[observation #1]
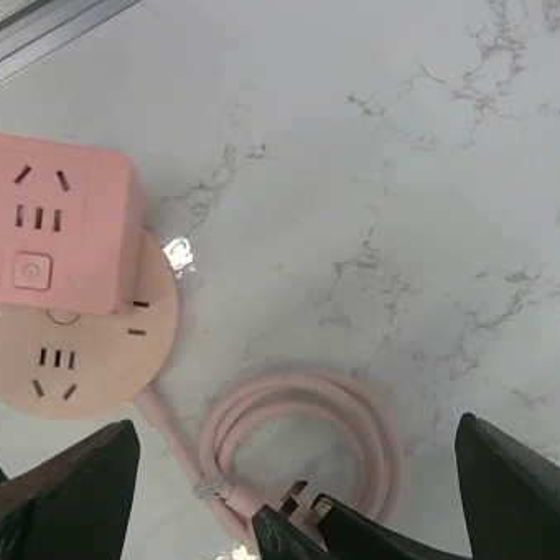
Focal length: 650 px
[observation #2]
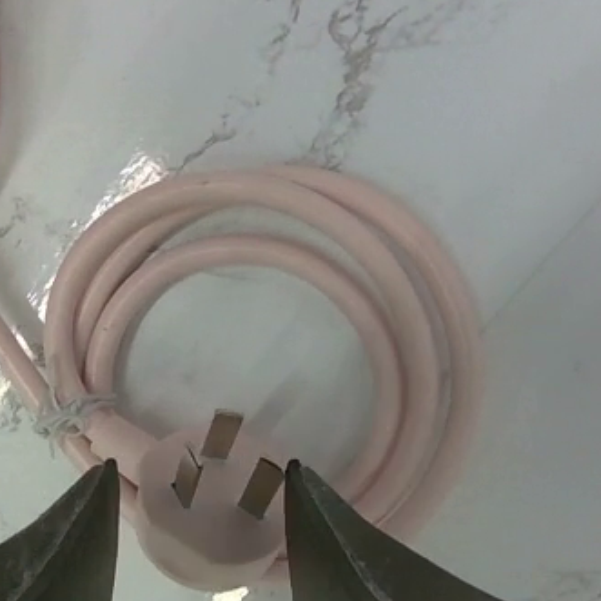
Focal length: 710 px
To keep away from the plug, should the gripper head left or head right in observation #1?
right
